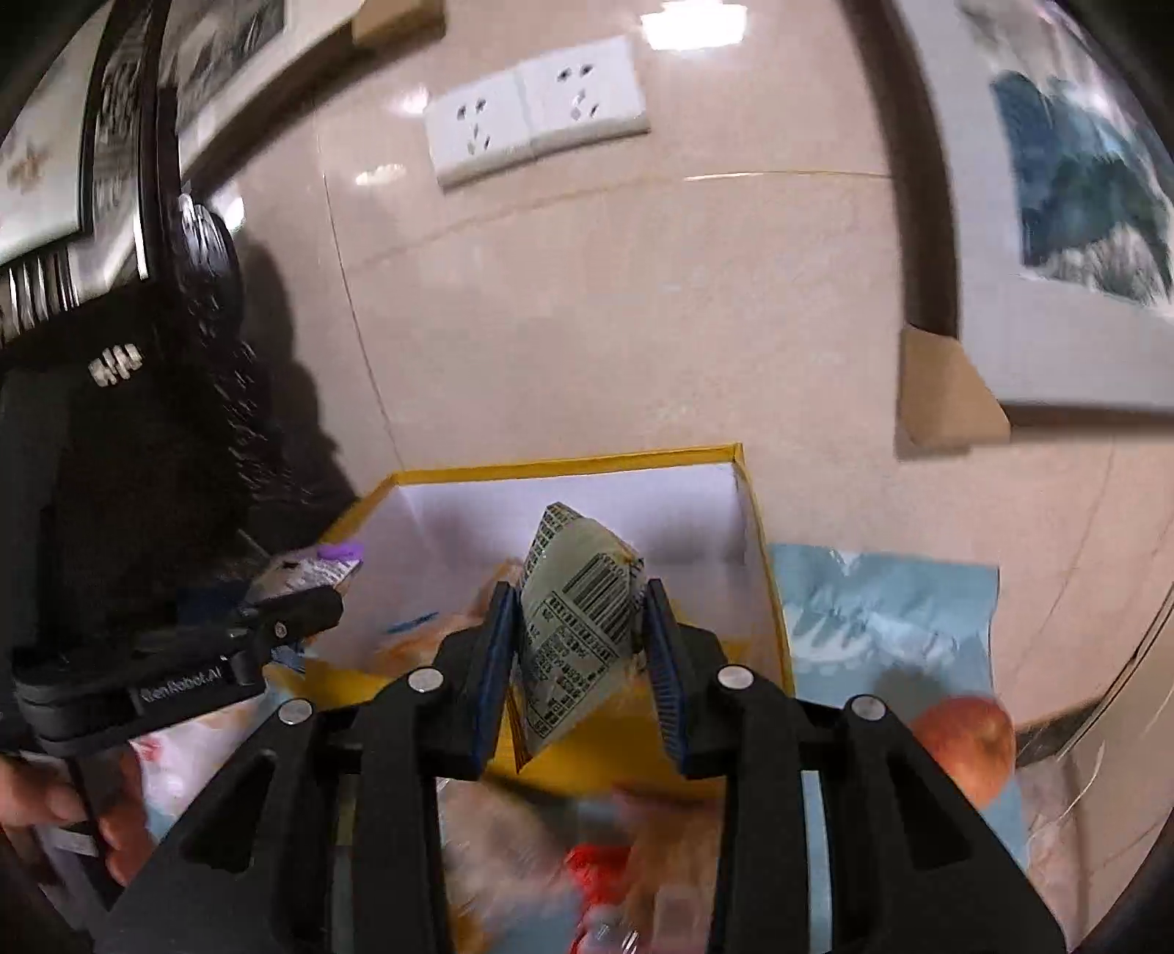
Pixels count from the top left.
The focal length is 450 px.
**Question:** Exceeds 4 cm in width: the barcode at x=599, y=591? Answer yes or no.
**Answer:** No

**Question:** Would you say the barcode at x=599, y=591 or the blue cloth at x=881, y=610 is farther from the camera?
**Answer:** The blue cloth

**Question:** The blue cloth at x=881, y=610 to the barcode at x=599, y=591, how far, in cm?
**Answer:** 28.7 cm

